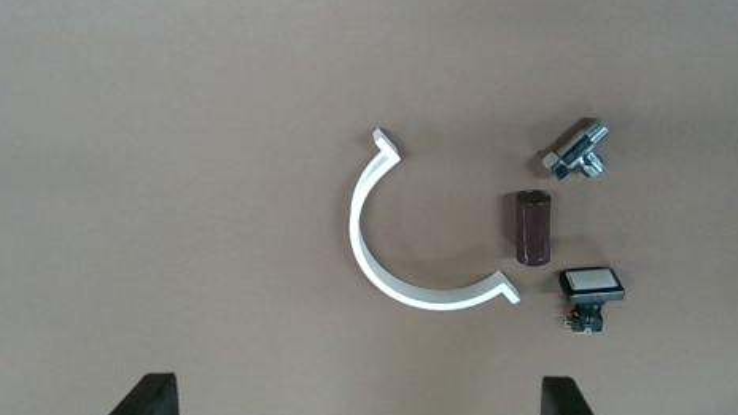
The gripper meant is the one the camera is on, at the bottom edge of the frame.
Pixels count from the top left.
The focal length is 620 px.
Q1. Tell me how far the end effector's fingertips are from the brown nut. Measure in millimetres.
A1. 387 millimetres

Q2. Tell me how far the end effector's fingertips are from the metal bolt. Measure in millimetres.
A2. 392 millimetres

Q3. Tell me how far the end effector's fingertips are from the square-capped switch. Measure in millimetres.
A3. 424 millimetres

